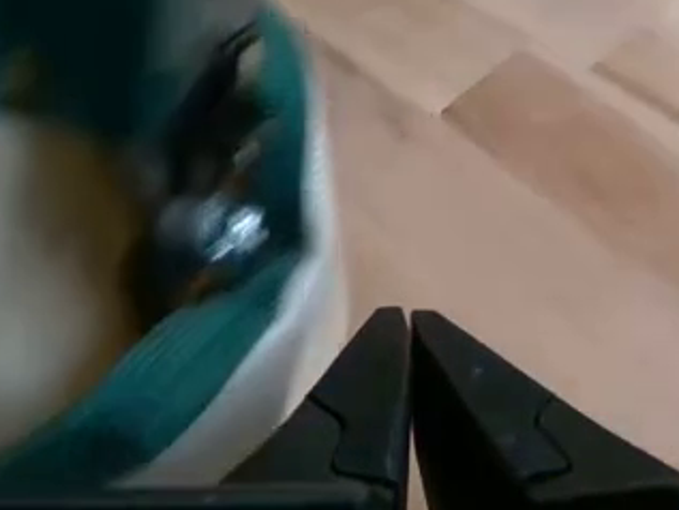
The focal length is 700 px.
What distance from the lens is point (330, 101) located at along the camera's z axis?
225 mm

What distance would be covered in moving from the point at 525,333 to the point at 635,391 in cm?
2.8

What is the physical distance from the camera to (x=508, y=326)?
0.571 feet

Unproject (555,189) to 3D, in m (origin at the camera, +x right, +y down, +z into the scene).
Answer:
(0.060, -0.018, 0.191)

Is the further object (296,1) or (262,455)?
(296,1)

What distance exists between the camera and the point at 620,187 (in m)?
0.187

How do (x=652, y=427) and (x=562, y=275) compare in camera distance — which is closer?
(x=652, y=427)

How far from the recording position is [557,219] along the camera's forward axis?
18.6 cm

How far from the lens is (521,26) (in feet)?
0.736

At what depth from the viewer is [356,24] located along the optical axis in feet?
0.792

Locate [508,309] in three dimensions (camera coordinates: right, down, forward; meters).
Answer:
(0.043, 0.014, 0.176)

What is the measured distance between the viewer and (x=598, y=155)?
0.193m

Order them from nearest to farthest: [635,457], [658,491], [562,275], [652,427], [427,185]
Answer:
1. [658,491]
2. [635,457]
3. [652,427]
4. [562,275]
5. [427,185]

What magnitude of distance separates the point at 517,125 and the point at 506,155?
1.2 centimetres

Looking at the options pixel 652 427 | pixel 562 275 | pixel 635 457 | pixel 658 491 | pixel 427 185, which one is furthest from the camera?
pixel 427 185

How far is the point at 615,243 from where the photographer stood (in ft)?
0.588

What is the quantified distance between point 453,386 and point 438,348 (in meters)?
0.011

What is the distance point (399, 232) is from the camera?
0.194 metres

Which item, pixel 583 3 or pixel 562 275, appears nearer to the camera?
pixel 562 275

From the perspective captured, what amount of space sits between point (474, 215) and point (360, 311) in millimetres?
42

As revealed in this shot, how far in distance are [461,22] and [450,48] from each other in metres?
0.012

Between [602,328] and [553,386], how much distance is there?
0.019 m

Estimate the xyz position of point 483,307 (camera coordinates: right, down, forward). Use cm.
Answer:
(3.7, 1.3, 17.8)
